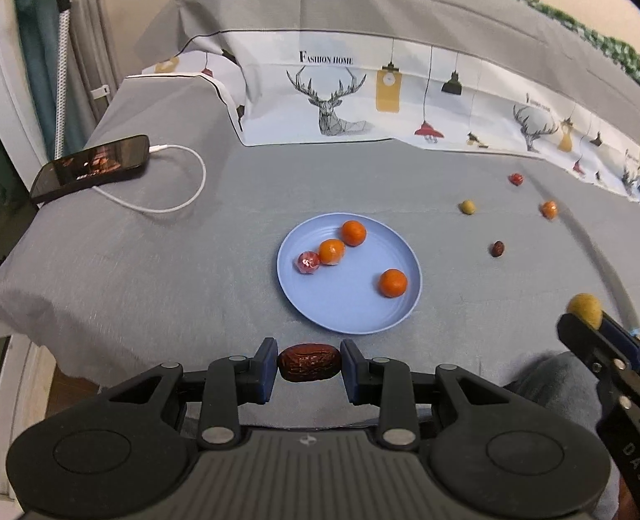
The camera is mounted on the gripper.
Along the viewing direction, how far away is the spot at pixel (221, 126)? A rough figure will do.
49 cm.
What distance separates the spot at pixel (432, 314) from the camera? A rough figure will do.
40 cm.
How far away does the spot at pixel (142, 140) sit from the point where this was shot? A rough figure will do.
31 cm.
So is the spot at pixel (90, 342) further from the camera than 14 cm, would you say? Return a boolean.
True
